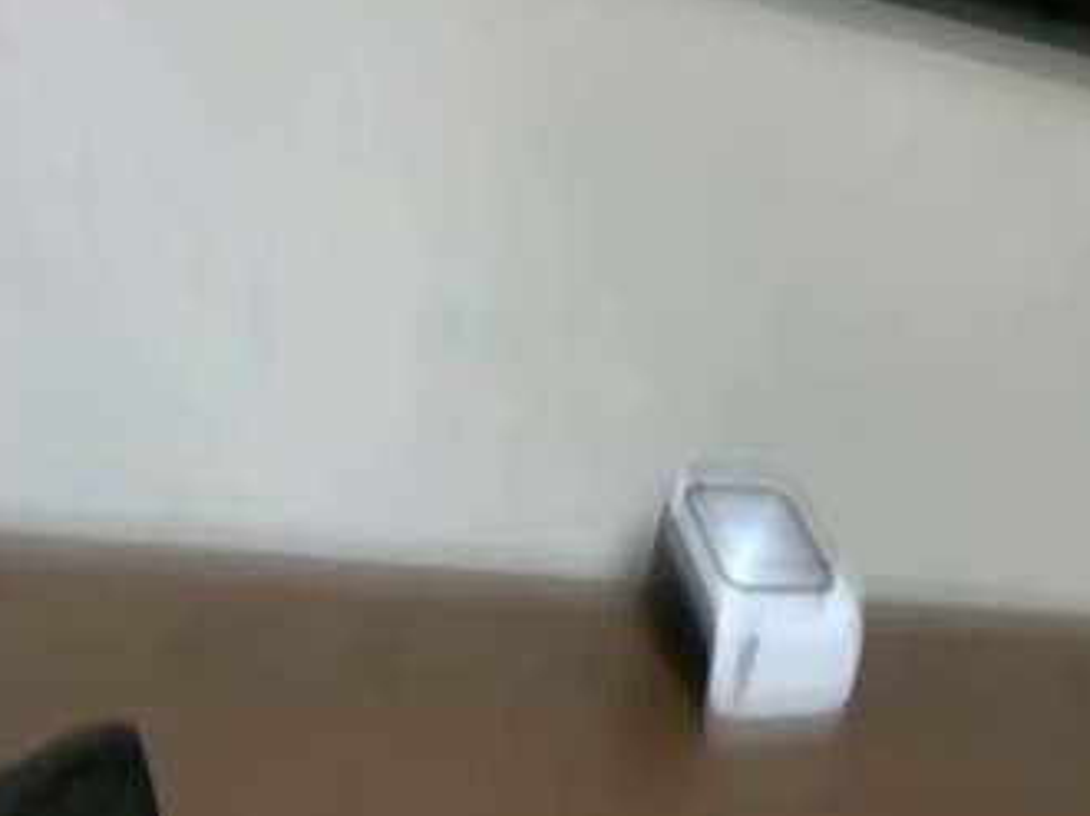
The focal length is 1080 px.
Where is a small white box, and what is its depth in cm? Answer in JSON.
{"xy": [761, 579], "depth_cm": 56.7}
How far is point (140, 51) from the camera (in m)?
0.530
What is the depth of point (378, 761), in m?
0.458
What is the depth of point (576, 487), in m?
0.655
